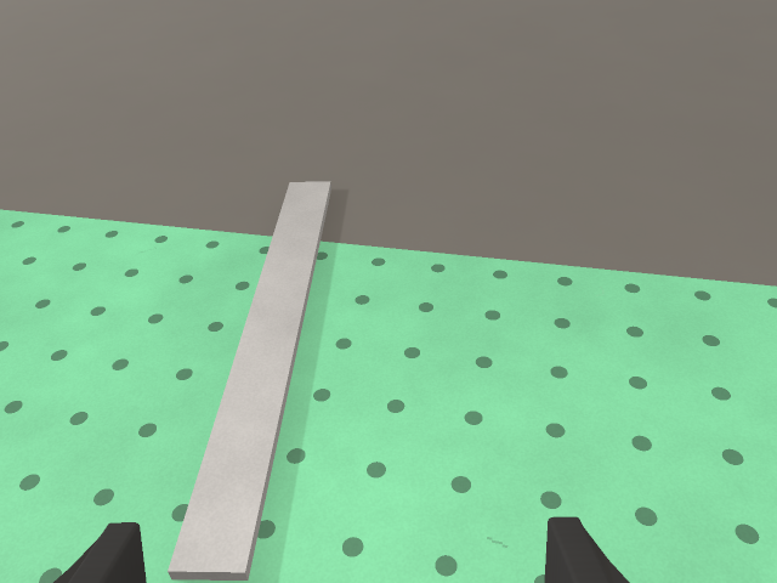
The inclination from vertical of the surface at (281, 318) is 90°.
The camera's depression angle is 39°.
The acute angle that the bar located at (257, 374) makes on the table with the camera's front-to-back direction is 5°.
